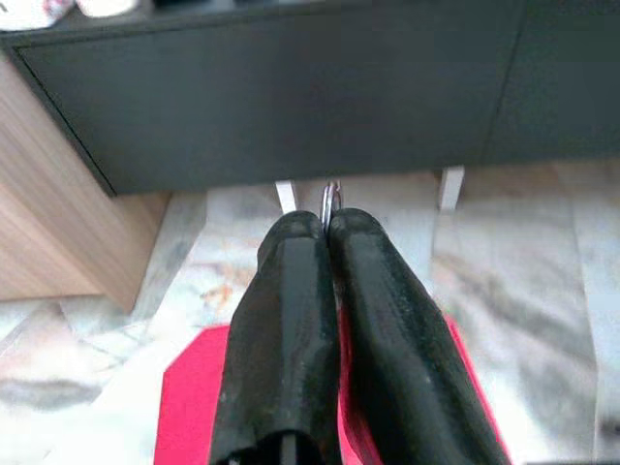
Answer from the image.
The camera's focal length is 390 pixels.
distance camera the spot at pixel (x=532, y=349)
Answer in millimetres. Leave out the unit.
749

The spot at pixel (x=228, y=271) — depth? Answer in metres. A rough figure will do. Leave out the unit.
0.95

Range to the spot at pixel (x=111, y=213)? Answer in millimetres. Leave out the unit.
851

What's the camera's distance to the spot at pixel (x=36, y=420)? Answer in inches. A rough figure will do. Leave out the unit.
31

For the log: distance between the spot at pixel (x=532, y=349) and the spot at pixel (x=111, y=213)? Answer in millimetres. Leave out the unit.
900

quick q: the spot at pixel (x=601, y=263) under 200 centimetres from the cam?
yes

